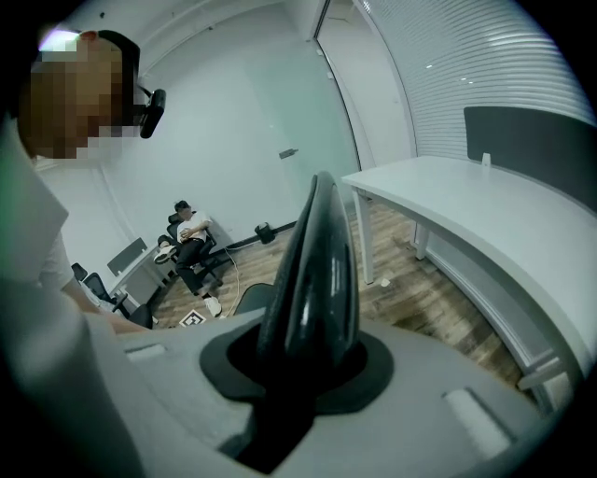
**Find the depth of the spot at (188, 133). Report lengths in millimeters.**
Approx. 1311 millimeters.

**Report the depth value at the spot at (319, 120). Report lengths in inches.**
Approx. 51.4 inches.

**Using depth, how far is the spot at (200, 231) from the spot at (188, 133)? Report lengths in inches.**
Approx. 52.9 inches.

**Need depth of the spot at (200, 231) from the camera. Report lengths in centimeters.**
Approx. 154.2 centimeters.

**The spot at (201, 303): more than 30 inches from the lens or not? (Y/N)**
Y.

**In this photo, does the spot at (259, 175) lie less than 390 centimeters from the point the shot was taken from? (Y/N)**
Y.

